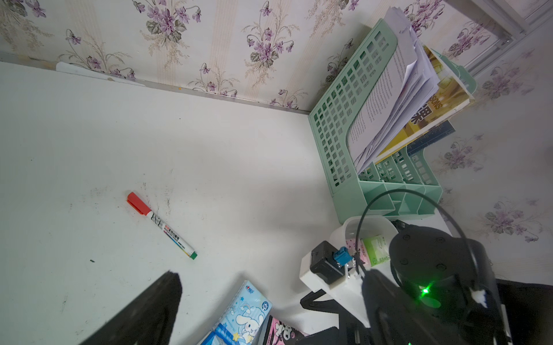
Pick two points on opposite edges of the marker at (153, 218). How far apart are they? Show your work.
Physical span ≈ 14.2 cm
Endpoints: (128, 195), (195, 257)
Apparent span = √((195 - 128)² + (257 - 195)²) = 91 px
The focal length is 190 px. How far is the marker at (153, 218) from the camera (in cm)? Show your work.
Depth = focal length · physical span / apparent span = 190 · 14.2 / 91 = 29.6 cm
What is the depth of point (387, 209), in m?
0.409
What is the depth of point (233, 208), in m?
0.377
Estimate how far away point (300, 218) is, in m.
0.426
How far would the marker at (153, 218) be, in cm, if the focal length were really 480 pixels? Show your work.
Depth = focal length · physical span / apparent span = 480 · 14.2 / 91 = 74.9 cm
